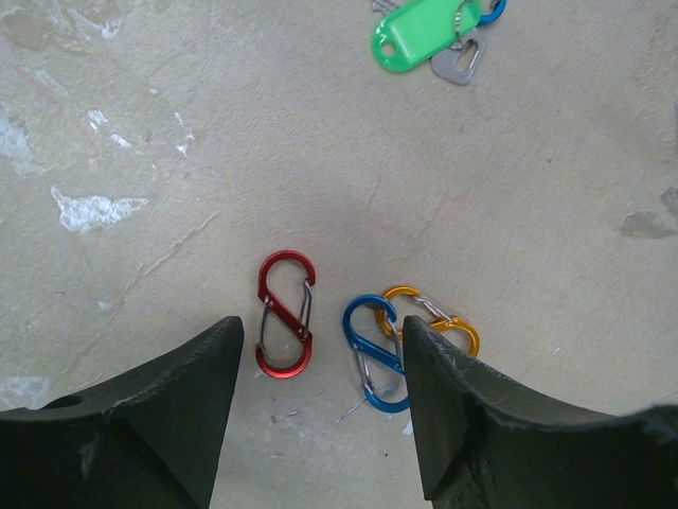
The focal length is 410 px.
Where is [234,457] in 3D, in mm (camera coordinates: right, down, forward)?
(-45, 81, 167)

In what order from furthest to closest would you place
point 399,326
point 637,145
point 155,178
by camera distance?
point 637,145, point 399,326, point 155,178

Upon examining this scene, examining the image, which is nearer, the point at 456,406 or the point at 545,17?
the point at 456,406

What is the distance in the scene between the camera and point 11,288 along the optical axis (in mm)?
143

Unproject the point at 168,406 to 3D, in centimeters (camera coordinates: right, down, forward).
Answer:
(-3.6, 3.0, 8.4)

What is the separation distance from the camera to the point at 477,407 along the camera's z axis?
2.81 inches

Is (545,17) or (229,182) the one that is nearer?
(229,182)

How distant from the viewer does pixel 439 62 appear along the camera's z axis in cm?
17.0

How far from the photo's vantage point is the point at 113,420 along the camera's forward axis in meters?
0.064

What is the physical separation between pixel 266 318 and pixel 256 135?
2.82 inches

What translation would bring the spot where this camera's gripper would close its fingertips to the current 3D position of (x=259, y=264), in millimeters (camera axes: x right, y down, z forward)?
(-25, -22, 14)

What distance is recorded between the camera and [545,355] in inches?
7.76

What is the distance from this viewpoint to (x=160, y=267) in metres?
0.154

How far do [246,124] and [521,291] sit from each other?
0.463 feet

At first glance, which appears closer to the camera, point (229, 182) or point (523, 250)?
point (229, 182)

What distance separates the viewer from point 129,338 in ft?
0.504

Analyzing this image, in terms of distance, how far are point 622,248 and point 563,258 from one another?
3.5cm

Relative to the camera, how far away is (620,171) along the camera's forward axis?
0.197 metres

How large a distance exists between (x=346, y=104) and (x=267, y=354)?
10.5cm

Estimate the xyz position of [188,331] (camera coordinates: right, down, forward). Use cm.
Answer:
(-6.0, 2.8, 15.8)

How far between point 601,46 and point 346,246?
152 mm

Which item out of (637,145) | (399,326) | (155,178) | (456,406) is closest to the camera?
(456,406)

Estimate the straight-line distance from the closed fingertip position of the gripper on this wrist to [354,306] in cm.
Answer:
2.5

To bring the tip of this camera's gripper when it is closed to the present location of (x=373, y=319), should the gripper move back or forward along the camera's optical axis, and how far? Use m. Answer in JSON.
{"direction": "forward", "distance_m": 0.027}

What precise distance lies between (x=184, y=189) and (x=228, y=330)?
0.059m

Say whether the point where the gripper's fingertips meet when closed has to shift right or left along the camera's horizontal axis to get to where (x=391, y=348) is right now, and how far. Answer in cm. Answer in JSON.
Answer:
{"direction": "right", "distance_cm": 2.8}

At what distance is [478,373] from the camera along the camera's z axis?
92 mm
